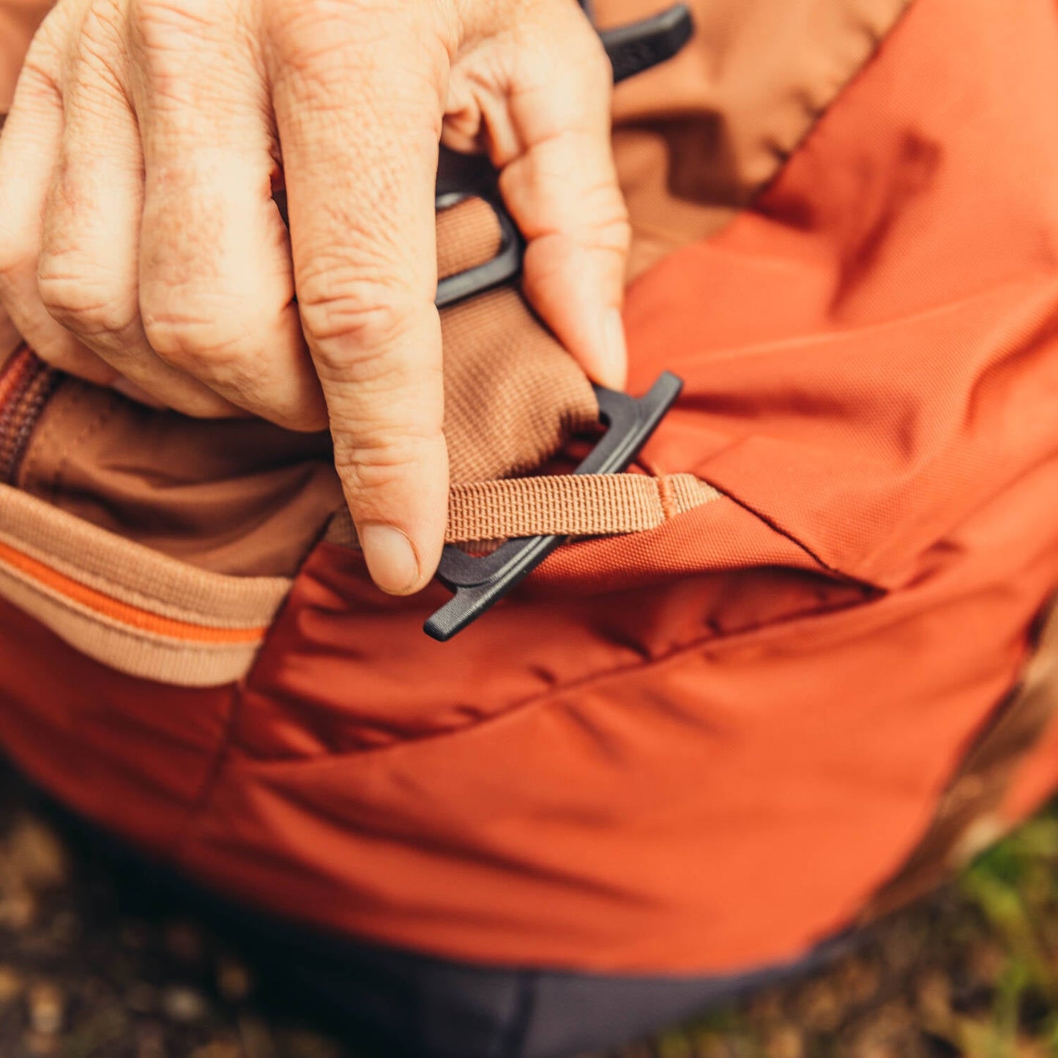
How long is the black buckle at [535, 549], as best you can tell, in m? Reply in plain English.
The longest measurement of the black buckle at [535, 549] is around 0.050 m.

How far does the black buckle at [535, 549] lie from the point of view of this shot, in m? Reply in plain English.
Along the camera's viewing axis, the black buckle at [535, 549] is 0.201 m out.

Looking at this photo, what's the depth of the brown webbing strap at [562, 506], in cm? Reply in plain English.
The camera is separated from the brown webbing strap at [562, 506] by 20.0 cm.

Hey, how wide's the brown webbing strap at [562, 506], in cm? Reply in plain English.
The real-world width of the brown webbing strap at [562, 506] is close to 0.8 cm.

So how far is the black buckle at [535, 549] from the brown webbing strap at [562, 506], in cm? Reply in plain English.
A string stretched from the black buckle at [535, 549] to the brown webbing strap at [562, 506] would measure 0.7 cm.

